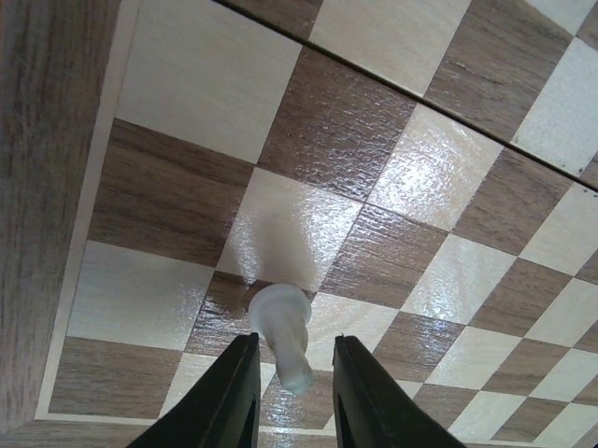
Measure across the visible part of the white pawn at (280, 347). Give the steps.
True size ≈ 2.7 cm
Edges: (278, 284), (282, 386)
Size in pixels = √((282 − 278)² + (386 − 284)²) = 102 px
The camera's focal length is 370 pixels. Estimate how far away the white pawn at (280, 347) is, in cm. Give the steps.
Depth = focal length × true size / size in pixels = 370 × 2.7 / 102 = 9.8 cm
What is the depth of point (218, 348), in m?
0.108
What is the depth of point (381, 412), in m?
0.056
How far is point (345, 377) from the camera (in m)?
0.077
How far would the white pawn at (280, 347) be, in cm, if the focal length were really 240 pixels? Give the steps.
Depth = focal length × true size / size in pixels = 240 × 2.7 / 102 = 6.4 cm
